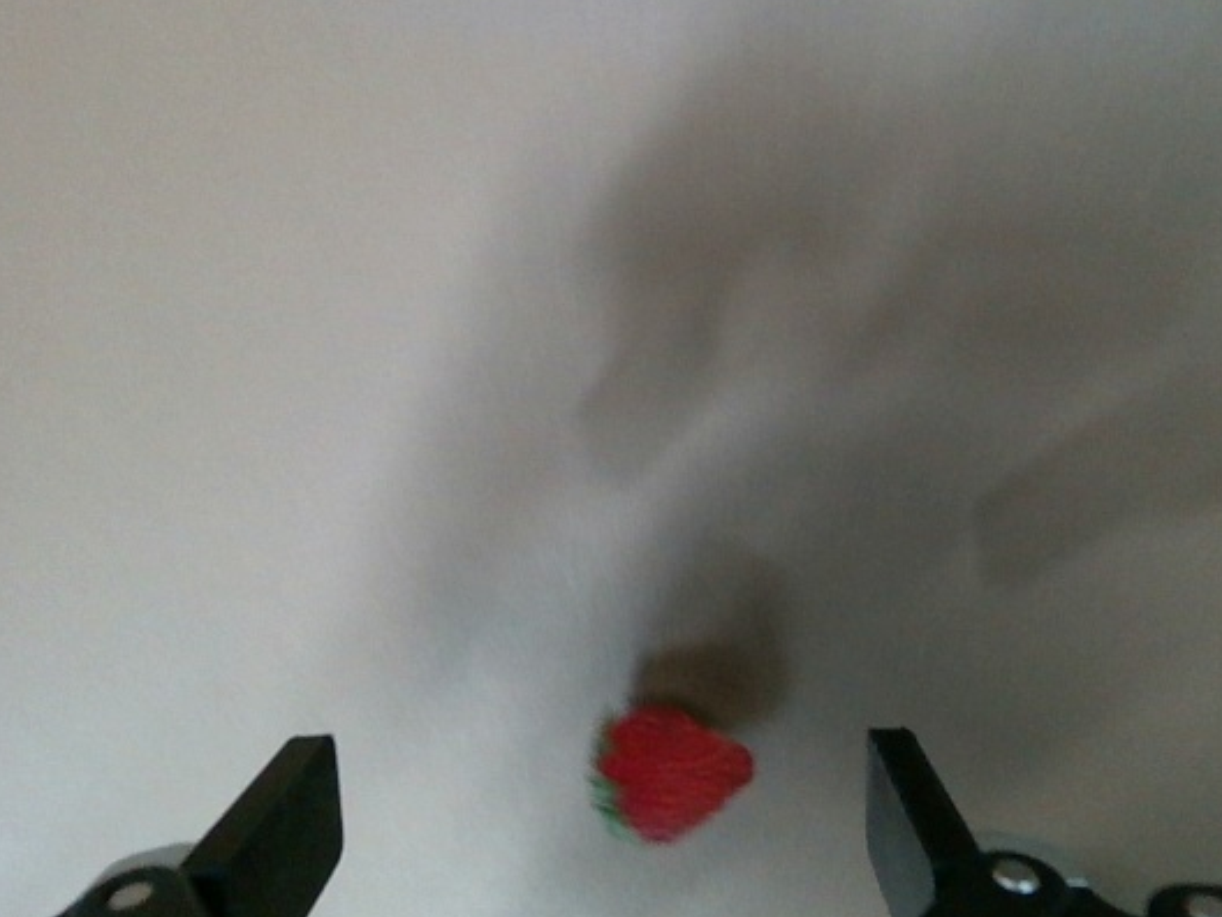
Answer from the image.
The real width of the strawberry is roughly 1.2 inches.
